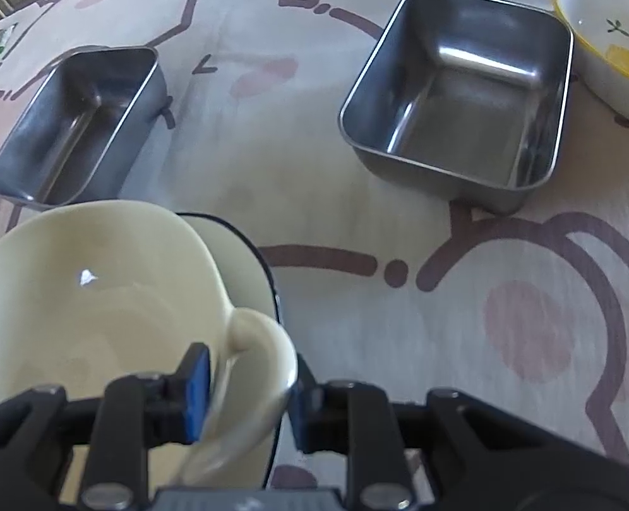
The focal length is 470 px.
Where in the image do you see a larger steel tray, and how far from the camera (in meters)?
(455, 90), 0.278 meters

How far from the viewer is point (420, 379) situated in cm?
21.1

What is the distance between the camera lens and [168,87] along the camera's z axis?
34.1 cm

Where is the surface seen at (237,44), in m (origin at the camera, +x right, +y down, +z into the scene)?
(-0.057, -0.169, 0.345)

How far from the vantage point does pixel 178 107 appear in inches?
12.90

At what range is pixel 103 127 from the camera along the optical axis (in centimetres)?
33.7

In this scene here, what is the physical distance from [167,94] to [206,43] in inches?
2.40

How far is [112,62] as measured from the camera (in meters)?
0.32

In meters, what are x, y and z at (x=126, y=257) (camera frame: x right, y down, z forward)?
(-0.078, 0.001, 0.184)

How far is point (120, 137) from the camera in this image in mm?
274

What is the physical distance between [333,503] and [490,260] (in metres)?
0.19

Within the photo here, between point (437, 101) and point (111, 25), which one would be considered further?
point (111, 25)

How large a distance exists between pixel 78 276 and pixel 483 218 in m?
0.20

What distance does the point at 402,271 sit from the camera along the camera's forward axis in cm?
23.6

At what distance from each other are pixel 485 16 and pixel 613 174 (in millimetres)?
121

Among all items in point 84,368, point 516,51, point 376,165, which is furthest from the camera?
point 516,51

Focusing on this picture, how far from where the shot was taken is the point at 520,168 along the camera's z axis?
0.805 feet

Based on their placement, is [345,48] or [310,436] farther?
[345,48]
